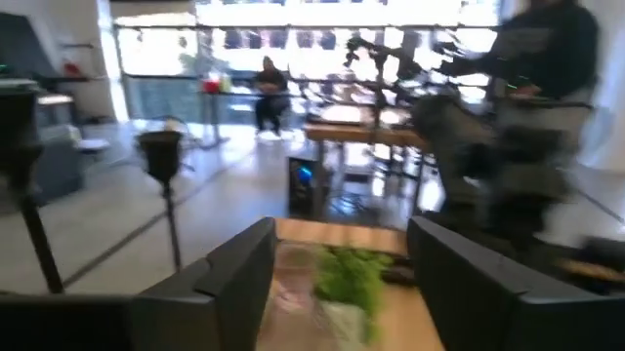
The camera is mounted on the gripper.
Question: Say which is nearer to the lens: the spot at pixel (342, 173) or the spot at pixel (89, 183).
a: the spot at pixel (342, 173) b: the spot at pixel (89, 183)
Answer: a

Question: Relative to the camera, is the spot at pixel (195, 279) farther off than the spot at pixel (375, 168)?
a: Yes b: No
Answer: b

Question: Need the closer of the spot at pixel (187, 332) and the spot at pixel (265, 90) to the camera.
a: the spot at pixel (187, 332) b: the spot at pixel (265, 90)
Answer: a

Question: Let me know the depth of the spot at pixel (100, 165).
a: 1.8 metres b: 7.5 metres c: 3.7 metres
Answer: c

